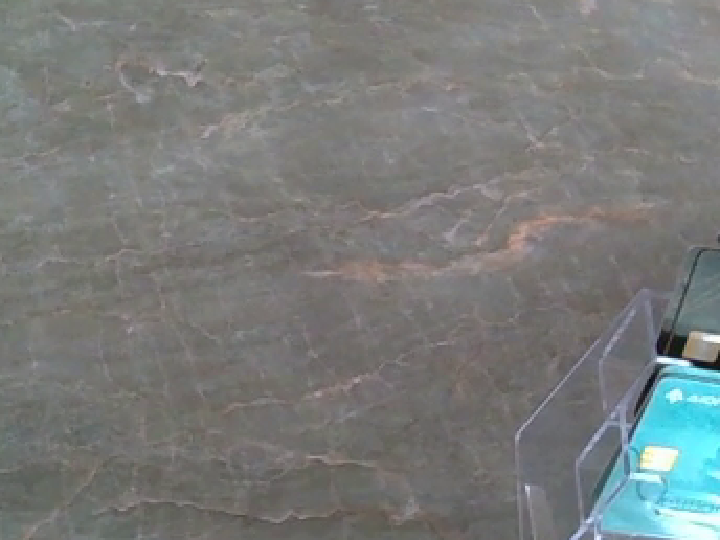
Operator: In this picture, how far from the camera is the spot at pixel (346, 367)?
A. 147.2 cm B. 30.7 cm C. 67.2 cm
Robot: B
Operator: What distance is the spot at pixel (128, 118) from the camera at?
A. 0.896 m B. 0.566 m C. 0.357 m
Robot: C
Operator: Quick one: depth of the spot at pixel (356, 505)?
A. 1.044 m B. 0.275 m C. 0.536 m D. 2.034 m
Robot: B
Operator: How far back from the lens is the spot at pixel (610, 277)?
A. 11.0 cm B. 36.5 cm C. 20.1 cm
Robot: B
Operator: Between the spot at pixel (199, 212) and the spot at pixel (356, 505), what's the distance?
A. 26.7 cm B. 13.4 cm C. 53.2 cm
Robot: B
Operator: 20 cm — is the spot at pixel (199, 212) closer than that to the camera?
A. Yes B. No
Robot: B
